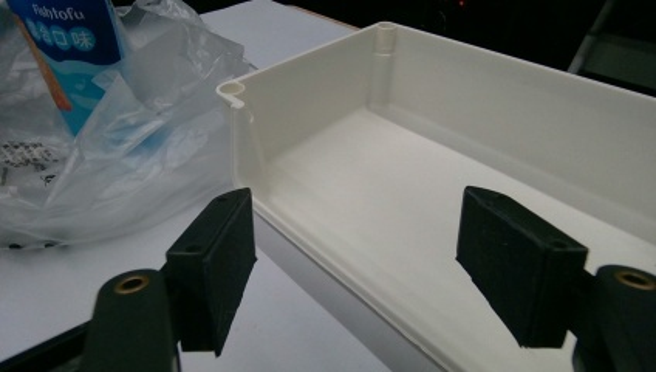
Find the real distance, not the image one, between point (553, 216) and point (472, 216). I need it in centimeters. 20.8
which of point (553, 216) and point (147, 298) does the camera see from farther away point (553, 216)
If I'm looking through this camera, how far away is point (62, 191)? I need it in centimeters. 18.9
Point (472, 216) — depth? I need it in centimeters. 9.2
